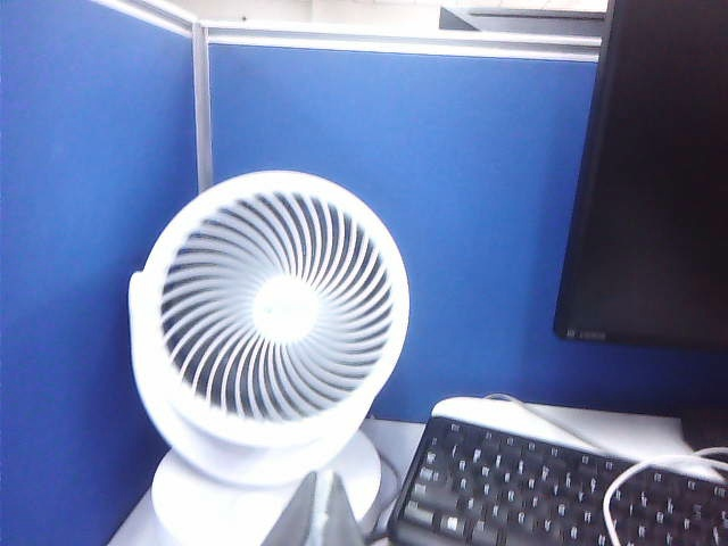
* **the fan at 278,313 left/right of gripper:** left
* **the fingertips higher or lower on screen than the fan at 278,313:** lower
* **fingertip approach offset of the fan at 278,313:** 0.236 m
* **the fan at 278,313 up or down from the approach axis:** down
